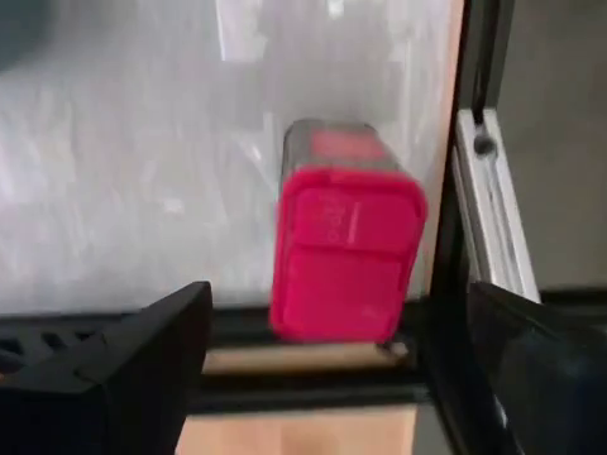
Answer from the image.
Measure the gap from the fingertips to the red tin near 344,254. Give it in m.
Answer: 0.036 m
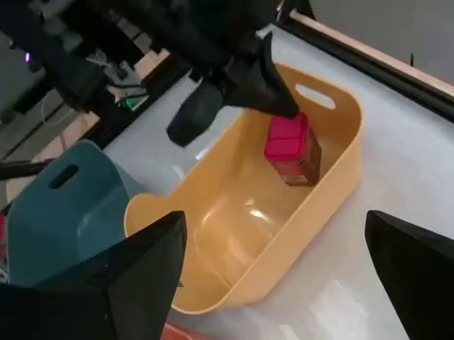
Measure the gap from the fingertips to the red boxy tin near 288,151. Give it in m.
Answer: 0.255 m
